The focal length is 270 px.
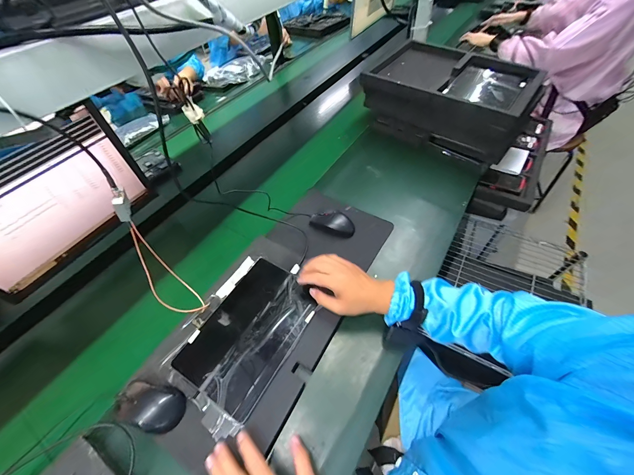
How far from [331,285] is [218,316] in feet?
1.295

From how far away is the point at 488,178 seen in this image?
75.8 cm

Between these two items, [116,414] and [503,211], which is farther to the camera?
[503,211]

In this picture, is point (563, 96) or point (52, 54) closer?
point (52, 54)

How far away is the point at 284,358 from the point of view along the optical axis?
0.470m

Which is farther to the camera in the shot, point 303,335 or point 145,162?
point 145,162

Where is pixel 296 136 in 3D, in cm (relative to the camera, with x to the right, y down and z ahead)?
(-14.1, -68.2, 181.7)

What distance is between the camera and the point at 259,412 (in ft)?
1.388

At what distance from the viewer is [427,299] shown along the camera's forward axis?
0.447 m

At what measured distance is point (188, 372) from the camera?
2.120 ft

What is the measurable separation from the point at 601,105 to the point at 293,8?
5.760 feet

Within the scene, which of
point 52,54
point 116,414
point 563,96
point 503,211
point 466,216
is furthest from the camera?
point 563,96

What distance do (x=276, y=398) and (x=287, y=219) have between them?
39.0 centimetres

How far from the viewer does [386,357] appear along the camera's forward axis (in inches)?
19.50

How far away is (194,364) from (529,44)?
1.490 m

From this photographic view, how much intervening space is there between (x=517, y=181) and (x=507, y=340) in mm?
559

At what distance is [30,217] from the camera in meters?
0.527

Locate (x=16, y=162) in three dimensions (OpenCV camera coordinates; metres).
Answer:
(-0.541, -0.135, 0.482)

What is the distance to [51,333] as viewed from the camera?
0.639 m

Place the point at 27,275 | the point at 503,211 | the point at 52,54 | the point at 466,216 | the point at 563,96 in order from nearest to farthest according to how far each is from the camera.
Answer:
the point at 52,54 → the point at 27,275 → the point at 503,211 → the point at 466,216 → the point at 563,96

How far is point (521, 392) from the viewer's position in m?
0.298

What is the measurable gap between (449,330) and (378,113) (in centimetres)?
70.3

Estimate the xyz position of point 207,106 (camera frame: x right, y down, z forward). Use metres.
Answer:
(-0.487, -0.585, 1.196)
